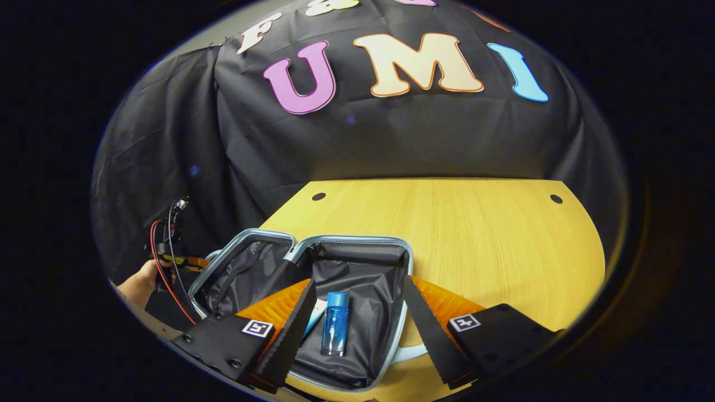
Operator: Is it point <277, 143> or the open suitcase seen at <357, 245> that's farther from the camera?
Robot: point <277, 143>
Operator: Estimate the distance from the camera to point <393, 269>. I need it in centimetres. Just the number.
Robot: 31.8
Operator: How far apart are point <277, 143> and the blue bottle seen at <335, 324> in real space, point to point, in centimetres? Just the number.
Robot: 73.3
Operator: Depth reading at the blue bottle seen at <335, 324>, in centimetres? Just the number.
Robot: 23.1
